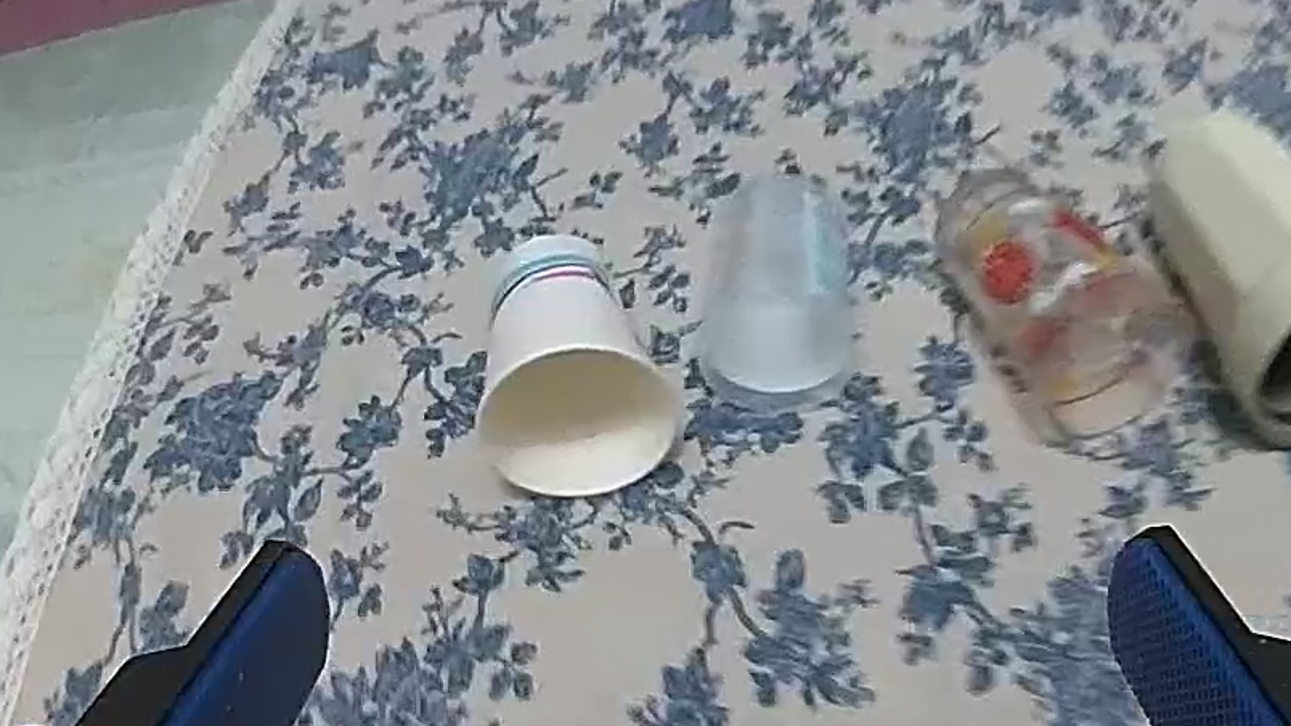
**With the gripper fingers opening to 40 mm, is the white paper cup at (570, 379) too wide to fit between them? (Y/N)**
Y

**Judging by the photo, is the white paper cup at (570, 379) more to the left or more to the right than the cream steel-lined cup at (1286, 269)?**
left

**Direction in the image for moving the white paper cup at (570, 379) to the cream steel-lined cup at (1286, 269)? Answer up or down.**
up

